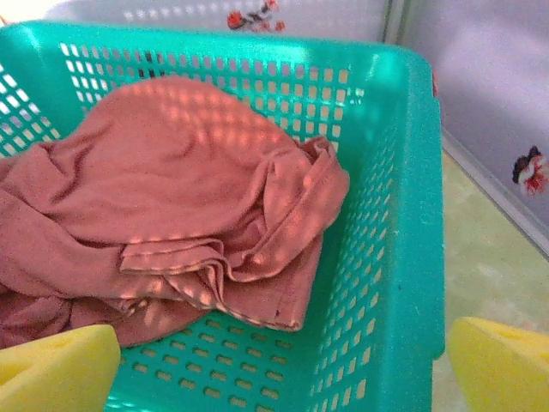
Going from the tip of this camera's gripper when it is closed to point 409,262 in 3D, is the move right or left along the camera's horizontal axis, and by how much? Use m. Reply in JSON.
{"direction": "right", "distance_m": 0.044}

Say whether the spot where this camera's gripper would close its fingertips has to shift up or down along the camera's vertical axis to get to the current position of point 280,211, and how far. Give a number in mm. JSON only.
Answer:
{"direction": "up", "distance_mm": 33}

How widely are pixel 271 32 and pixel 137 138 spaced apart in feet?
0.764

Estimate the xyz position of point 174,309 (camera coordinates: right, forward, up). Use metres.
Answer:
(-0.064, 0.210, -0.065)

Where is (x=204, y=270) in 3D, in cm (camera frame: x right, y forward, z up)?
(-4.3, 19.9, -3.8)

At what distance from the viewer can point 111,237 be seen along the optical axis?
21.6 cm

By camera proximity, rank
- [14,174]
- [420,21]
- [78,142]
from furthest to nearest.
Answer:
[420,21] → [78,142] → [14,174]

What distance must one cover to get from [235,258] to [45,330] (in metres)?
0.118

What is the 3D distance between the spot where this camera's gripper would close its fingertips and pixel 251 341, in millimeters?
116

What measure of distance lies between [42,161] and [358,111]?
0.238m

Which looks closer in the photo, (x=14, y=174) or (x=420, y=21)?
(x=14, y=174)

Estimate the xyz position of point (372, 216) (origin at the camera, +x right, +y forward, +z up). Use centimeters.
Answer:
(4.9, 16.9, -0.5)

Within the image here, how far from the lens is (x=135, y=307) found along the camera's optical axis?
210mm

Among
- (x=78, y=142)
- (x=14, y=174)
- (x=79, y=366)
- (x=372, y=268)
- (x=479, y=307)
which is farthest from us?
(x=78, y=142)

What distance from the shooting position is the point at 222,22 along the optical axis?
0.388 metres

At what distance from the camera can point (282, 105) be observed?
0.868 feet

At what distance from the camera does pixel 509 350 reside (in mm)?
71

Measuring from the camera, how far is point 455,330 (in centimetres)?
9.1

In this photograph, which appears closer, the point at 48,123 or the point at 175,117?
the point at 175,117

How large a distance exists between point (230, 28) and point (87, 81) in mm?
178

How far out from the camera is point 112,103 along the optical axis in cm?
28.6

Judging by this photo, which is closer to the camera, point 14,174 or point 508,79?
point 14,174

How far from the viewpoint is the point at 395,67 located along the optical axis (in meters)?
0.215

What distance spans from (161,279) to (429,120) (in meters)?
0.176

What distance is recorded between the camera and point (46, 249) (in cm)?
20.7

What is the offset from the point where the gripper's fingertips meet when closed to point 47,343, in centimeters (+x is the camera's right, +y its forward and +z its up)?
(-5.7, -1.4, 0.4)

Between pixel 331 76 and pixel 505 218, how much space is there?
0.171 m
